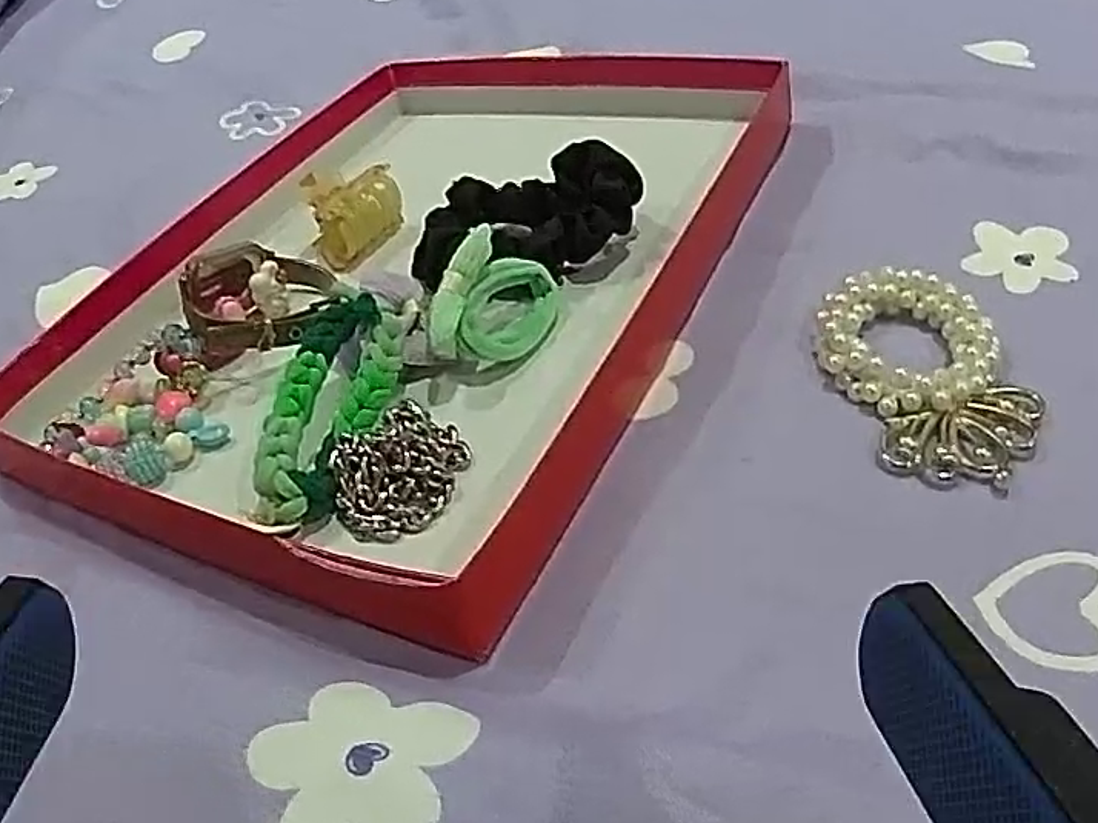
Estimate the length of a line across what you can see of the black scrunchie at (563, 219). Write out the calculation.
Actual span ~ 8.5 cm
Opposite edges: (413, 257), (642, 186)
Span in pixels = sqrt((642 - 413)**2 + (257 - 186)**2) = 240 px
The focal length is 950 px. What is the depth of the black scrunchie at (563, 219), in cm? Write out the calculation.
Depth = focal length * actual span / span in pixels = 950 * 8.5 / 240 = 33.6 cm
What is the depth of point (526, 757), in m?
0.161
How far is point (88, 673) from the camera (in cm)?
19.2
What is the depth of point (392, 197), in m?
0.382
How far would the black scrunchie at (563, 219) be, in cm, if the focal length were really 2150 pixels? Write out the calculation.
Depth = focal length * actual span / span in pixels = 2150 * 8.5 / 240 = 76.1 cm
